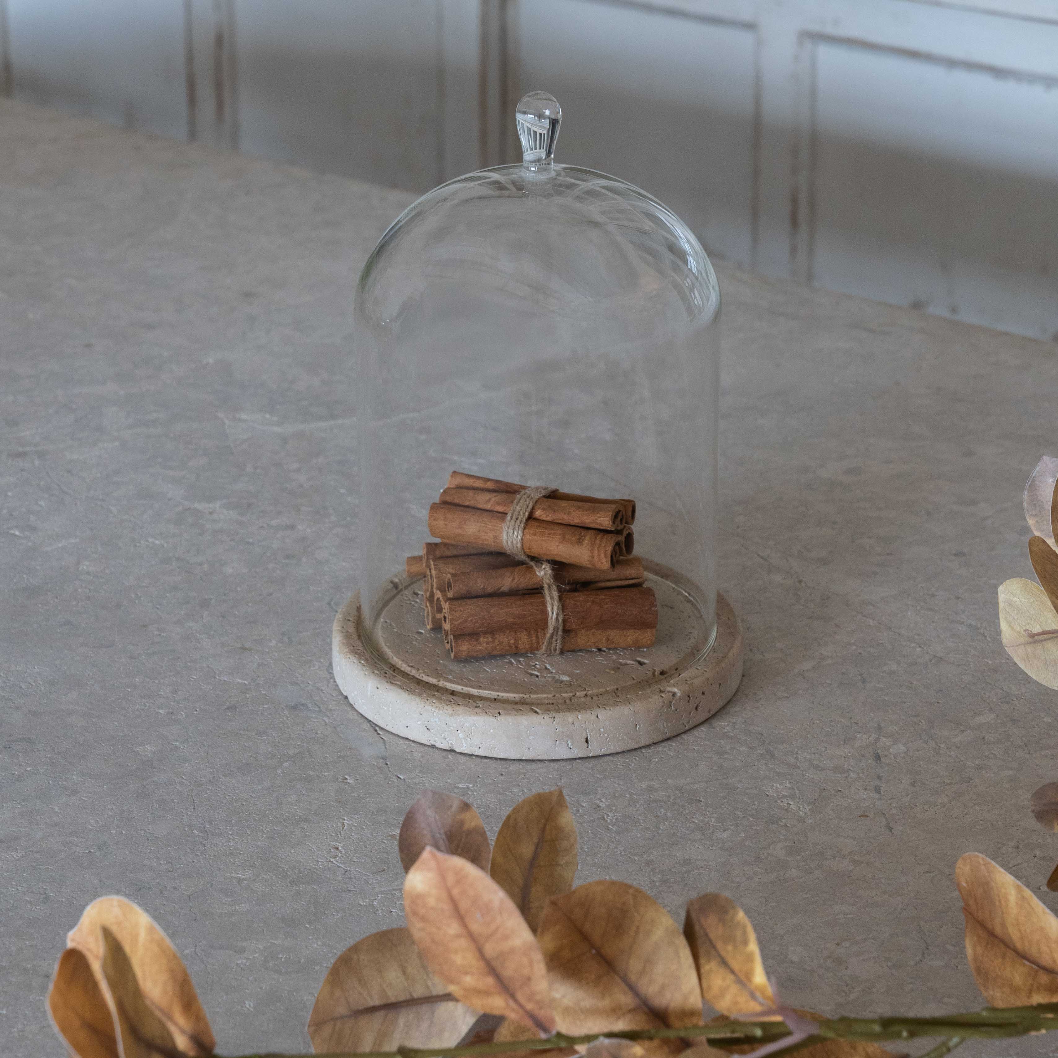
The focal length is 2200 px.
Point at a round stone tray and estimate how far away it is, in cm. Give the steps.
Location: (538, 684)
Edges: (338, 684), (741, 677)
Apparent size = sqrt((741 - 338)**2 + (684 - 677)**2) = 403 px
Physical size ~ 14.4 cm
Depth = focal length * physical size / apparent size = 2200 * 14.4 / 403 = 78.6 cm
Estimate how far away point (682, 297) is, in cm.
85.8
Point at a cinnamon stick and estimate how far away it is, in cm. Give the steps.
Location: (535, 612)
Edges: (444, 616), (656, 607)
Apparent size = sqrt((656 - 444)**2 + (616 - 607)**2) = 212 px
Physical size ~ 7.7 cm
Depth = focal length * physical size / apparent size = 2200 * 7.7 / 212 = 79.9 cm
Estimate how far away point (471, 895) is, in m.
0.48
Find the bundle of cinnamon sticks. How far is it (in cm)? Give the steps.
Location: (513, 587)
Edges: (412, 556), (653, 592)
Apparent size = sqrt((653 - 412)**2 + (592 - 556)**2) = 244 px
Physical size ~ 9.0 cm
Depth = focal length * physical size / apparent size = 2200 * 9.0 / 244 = 81.1 cm
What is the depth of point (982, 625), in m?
0.86
